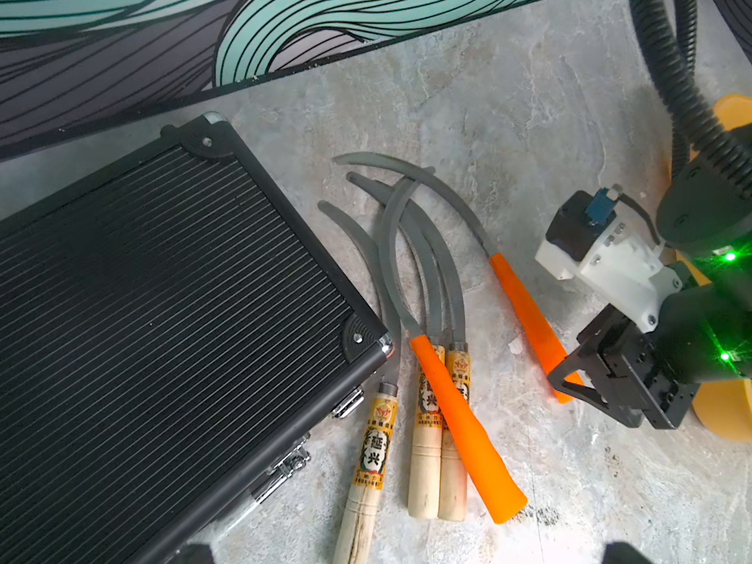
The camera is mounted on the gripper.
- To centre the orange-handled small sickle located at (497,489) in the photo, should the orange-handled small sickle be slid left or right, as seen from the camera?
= left
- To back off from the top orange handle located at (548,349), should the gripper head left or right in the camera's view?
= left
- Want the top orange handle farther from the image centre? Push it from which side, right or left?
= left
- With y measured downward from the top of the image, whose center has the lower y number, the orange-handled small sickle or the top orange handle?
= the top orange handle
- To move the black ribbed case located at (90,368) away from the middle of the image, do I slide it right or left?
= left
